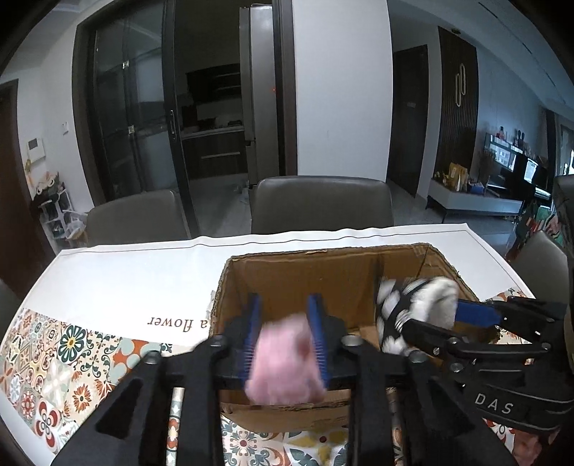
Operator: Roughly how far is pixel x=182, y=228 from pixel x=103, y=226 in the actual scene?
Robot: roughly 0.285 meters
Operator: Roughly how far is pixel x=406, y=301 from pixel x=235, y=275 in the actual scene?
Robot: roughly 0.161 meters
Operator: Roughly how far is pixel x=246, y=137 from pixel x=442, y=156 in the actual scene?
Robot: roughly 2.131 meters
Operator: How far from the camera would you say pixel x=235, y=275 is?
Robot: roughly 0.220 meters
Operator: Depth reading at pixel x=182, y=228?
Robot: roughly 0.543 meters
